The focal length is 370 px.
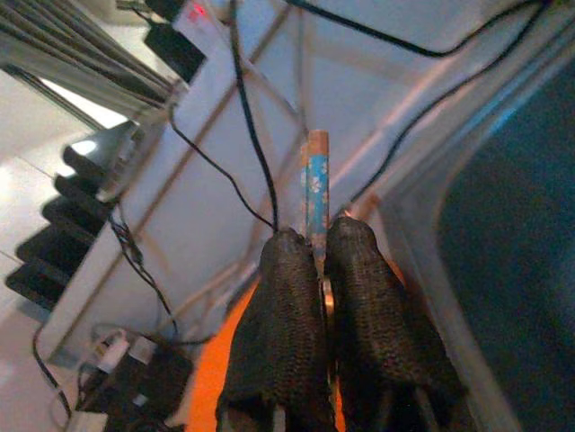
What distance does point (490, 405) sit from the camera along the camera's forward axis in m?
0.17

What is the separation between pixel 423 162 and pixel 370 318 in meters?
0.33

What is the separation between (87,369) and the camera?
58.5 centimetres

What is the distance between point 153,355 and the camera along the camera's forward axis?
553mm

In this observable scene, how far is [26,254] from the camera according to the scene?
0.58 metres

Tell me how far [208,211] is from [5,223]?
0.59 m

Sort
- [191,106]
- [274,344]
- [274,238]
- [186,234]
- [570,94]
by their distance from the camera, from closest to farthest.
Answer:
[274,344], [274,238], [570,94], [191,106], [186,234]

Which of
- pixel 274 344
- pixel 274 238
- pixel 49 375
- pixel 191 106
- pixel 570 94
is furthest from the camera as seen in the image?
pixel 49 375

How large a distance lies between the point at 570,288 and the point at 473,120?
173 mm

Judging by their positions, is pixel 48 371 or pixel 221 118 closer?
pixel 221 118

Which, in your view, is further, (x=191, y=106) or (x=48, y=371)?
(x=48, y=371)

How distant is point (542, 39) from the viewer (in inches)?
12.38

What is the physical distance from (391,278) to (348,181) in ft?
1.23

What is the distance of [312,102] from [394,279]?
0.35m

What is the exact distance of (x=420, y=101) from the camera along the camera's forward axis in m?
0.39

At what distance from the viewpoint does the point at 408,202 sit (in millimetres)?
343

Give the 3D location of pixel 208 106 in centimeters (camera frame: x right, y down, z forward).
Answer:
(-8.9, -12.2, 39.7)

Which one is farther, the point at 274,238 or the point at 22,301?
the point at 22,301

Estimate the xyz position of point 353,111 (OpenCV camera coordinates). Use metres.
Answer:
(0.072, -0.119, 0.402)

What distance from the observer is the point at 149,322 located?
1.966 feet

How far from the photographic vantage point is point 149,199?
0.47 meters

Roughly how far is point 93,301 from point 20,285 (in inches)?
6.18

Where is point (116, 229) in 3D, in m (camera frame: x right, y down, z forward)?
(-0.228, 0.016, 0.472)
